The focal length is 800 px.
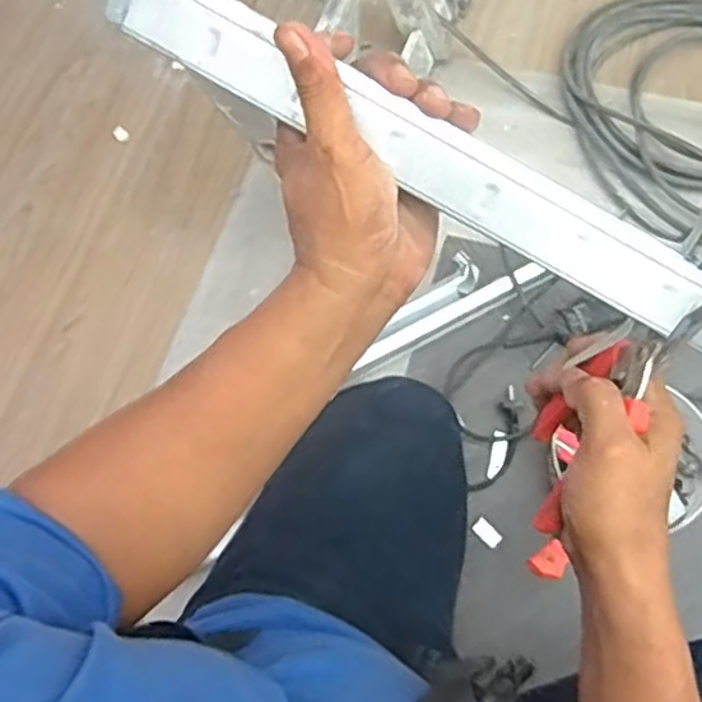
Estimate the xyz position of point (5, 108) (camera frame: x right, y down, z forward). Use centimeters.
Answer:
(-52.9, -38.1, 126.6)

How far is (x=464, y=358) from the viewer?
3.198 ft

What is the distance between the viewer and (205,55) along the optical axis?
1.256 feet

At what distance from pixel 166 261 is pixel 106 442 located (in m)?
0.710

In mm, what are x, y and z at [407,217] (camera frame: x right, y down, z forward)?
(31, -70, 407)

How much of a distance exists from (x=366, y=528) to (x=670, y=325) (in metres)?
0.400

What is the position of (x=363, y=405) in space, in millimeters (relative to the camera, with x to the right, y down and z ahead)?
(17, 52, 810)

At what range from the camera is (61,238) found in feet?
3.724

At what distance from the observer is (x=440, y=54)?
3.680ft

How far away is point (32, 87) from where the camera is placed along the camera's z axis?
1274 millimetres

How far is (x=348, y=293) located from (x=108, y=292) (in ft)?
2.583

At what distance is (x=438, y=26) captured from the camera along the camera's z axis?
1.110 metres

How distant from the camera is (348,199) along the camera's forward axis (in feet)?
1.203

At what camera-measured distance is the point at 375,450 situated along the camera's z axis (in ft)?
2.536

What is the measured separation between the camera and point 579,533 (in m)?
0.396

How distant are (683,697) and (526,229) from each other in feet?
0.774
